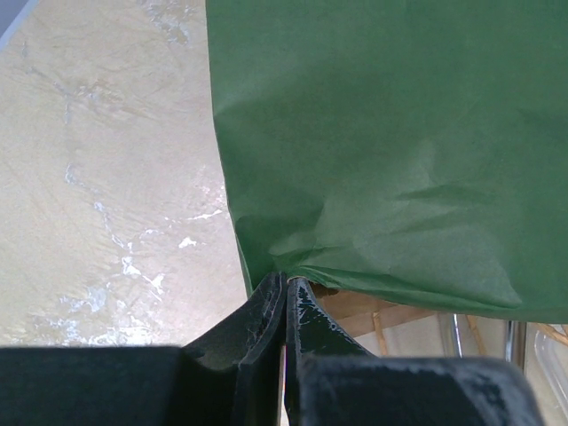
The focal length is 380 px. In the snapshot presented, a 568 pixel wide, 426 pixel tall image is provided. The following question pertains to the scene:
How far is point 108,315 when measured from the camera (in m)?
0.30

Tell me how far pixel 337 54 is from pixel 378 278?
11.5 centimetres

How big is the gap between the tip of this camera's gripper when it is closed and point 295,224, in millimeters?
43

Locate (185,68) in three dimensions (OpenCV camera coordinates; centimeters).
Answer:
(-8.0, -11.7, 31.6)

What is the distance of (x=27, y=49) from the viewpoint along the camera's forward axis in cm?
32.3

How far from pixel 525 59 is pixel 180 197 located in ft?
0.82

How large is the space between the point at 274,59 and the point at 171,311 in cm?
20.5

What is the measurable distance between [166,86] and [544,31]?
0.27 m

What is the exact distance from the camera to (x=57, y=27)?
323 mm

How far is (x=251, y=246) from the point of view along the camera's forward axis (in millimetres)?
176

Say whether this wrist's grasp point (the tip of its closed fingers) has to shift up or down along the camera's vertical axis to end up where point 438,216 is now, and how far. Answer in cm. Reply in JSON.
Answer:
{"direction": "up", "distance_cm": 2.4}

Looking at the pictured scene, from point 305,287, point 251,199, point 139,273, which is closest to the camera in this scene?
point 305,287

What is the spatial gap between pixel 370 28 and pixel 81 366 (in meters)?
0.21

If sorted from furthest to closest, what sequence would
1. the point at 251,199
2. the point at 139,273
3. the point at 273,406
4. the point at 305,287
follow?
the point at 139,273
the point at 251,199
the point at 305,287
the point at 273,406

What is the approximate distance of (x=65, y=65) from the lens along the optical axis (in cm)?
32.0

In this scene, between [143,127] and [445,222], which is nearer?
[445,222]

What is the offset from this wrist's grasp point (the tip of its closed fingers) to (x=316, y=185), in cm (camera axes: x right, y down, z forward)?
(1.5, -3.9, 4.2)

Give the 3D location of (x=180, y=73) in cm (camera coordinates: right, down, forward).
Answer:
(-8.3, -11.3, 31.6)

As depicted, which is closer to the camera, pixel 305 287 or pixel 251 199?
pixel 305 287

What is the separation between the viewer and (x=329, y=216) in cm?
18.9

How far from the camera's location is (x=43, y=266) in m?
0.31

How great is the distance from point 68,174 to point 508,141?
1.032 feet

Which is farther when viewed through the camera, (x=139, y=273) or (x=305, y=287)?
(x=139, y=273)

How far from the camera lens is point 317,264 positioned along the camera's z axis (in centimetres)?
18.5

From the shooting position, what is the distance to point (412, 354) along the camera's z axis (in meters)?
0.29

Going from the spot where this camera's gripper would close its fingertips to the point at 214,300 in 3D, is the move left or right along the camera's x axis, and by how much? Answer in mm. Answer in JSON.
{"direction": "left", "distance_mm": 56}

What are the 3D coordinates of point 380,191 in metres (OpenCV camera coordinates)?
(0.049, -0.011, 0.192)
